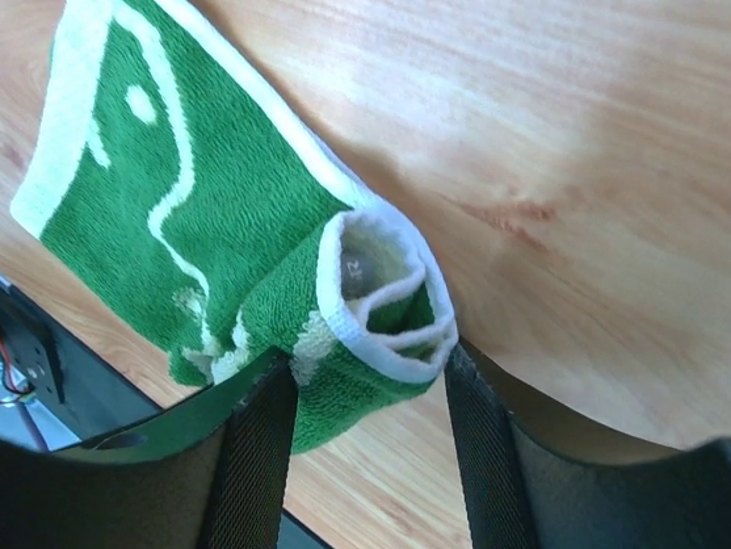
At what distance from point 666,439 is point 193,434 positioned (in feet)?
0.365

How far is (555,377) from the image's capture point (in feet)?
0.437

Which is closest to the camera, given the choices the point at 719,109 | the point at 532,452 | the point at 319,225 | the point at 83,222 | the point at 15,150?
the point at 532,452

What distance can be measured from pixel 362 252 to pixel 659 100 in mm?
76

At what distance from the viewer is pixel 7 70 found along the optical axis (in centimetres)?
22.7

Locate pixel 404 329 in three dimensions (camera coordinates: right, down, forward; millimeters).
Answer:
(11, 15, 138)

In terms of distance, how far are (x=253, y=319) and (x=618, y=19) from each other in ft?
0.363

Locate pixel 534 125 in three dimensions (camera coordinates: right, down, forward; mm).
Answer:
(37, -32, 109)

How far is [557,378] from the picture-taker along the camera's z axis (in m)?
0.133

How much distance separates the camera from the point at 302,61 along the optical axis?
0.136 metres

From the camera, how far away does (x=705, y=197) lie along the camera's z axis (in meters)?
0.096

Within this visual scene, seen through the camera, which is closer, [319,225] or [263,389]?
[263,389]

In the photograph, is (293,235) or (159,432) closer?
(159,432)

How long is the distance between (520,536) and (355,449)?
13.4 centimetres

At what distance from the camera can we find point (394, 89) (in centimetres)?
12.5

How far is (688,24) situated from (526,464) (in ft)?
0.262

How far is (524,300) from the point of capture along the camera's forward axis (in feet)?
0.422

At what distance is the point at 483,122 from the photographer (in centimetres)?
11.5

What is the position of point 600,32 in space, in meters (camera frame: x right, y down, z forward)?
(0.045, -0.046, 0.095)

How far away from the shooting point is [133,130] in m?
0.169

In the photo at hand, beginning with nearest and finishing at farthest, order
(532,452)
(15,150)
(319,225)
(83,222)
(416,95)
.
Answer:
1. (532,452)
2. (416,95)
3. (319,225)
4. (83,222)
5. (15,150)

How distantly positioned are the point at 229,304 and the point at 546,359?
0.101 m

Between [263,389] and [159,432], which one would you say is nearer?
[159,432]
